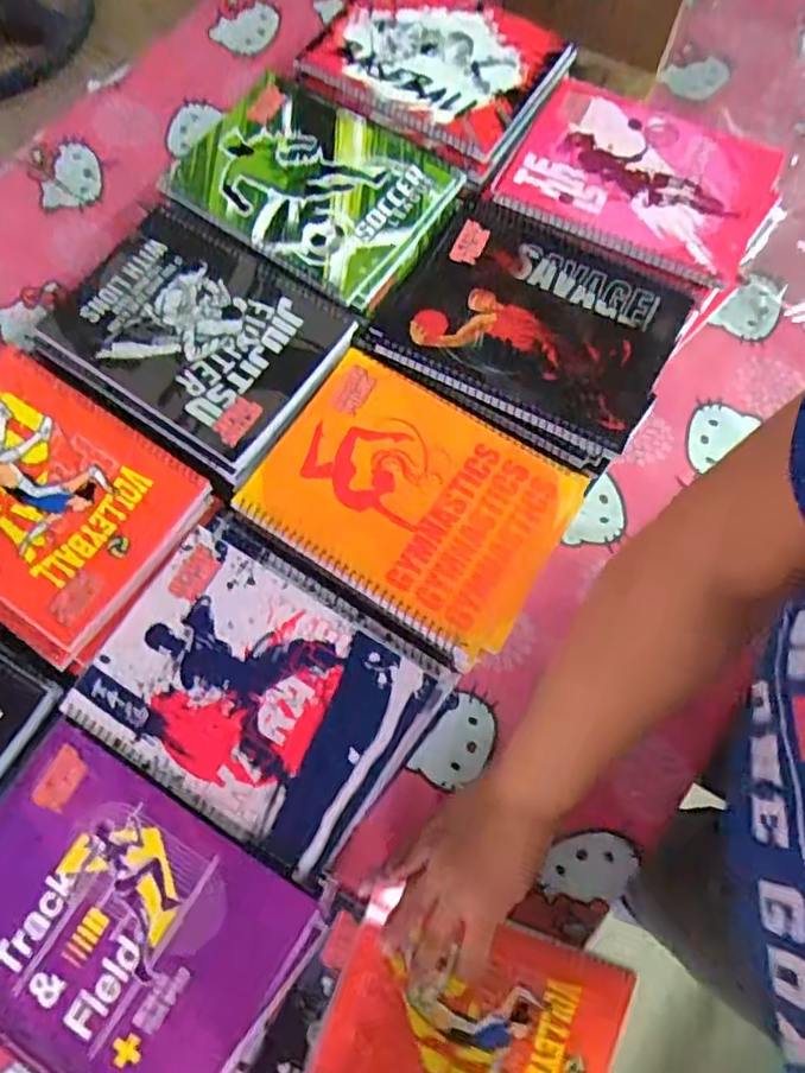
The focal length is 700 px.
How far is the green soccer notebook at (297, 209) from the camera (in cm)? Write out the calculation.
Opposite edges: (211, 125), (419, 256)
Real size ≈ 20.1 cm
Apparent size = √((419 − 211)² + (256 − 125)²) = 246 px
Distance from the camera = focal length × real size / apparent size = 700 × 20.1 / 246 = 57.2 cm
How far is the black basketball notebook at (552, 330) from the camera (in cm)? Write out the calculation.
Opposite edges: (391, 289), (644, 415)
Real size ≈ 21.7 cm
Apparent size = √((644 − 391)² + (415 − 289)²) = 283 px
Distance from the camera = focal length × real size / apparent size = 700 × 21.7 / 283 = 53.7 cm
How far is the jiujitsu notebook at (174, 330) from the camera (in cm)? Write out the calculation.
Opposite edges: (91, 271), (298, 412)
Real size ≈ 19.1 cm
Apparent size = √((298 − 91)² + (412 − 271)²) = 250 px
Distance from the camera = focal length × real size / apparent size = 700 × 19.1 / 250 = 53.5 cm
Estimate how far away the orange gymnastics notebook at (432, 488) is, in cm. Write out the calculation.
Opposite edges: (296, 418), (534, 585)
Real size ≈ 20.7 cm
Apparent size = √((534 − 296)² + (585 − 418)²) = 291 px
Distance from the camera = focal length × real size / apparent size = 700 × 20.7 / 291 = 49.8 cm
